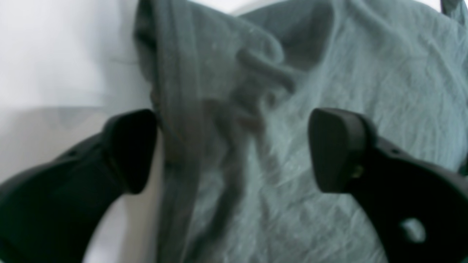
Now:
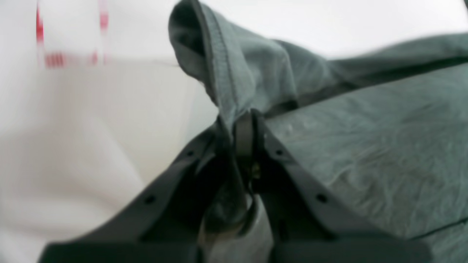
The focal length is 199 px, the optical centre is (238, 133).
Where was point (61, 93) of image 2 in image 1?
out of view
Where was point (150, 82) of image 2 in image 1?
out of view
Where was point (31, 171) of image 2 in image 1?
out of view
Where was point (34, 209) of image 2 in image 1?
out of view
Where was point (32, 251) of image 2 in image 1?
out of view
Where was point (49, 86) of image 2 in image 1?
out of view
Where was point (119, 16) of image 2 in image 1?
out of view
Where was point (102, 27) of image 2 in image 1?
out of view
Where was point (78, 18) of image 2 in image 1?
out of view
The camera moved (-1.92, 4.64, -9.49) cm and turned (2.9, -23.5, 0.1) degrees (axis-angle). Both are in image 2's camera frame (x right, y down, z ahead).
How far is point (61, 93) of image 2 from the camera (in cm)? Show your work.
Same point in image 1: out of view, so can't triangulate
Depth by eye ≈ 22.8 cm
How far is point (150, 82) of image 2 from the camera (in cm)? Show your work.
Same point in image 1: out of view, so can't triangulate
Depth by eye ≈ 22.7 cm
